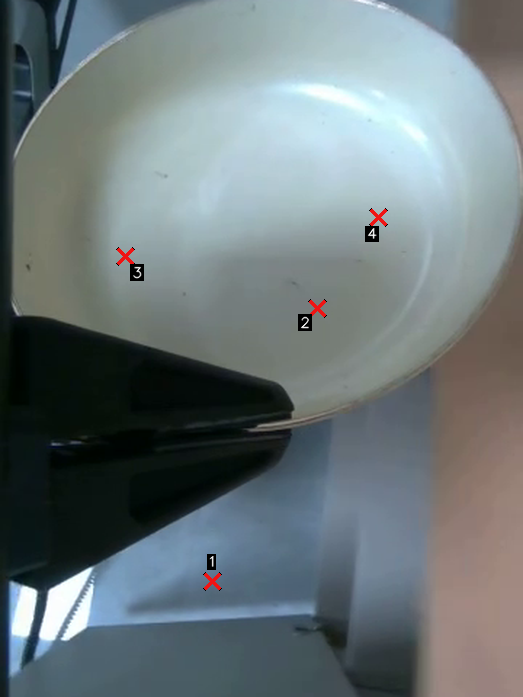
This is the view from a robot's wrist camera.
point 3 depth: 6.6 inches
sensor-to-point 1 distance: 34.0 inches
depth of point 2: 6.0 inches
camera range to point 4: 6.3 inches
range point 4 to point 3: 3.4 inches
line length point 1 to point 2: 33.5 inches
